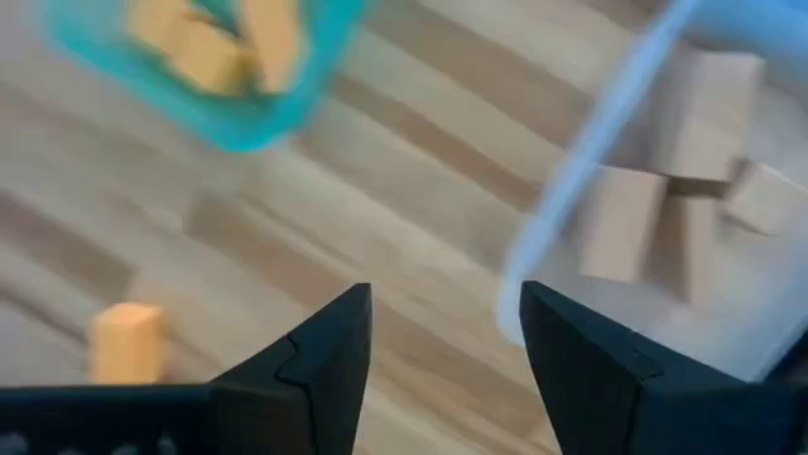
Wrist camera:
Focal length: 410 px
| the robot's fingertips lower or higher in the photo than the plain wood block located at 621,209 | lower |
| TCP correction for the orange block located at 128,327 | left 8.1 inches and down 4.2 inches |
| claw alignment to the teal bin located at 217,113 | left 4.6 inches and up 1.4 inches |
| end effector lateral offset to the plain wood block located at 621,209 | right 4.1 inches |
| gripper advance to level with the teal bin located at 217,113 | 5.4 inches |
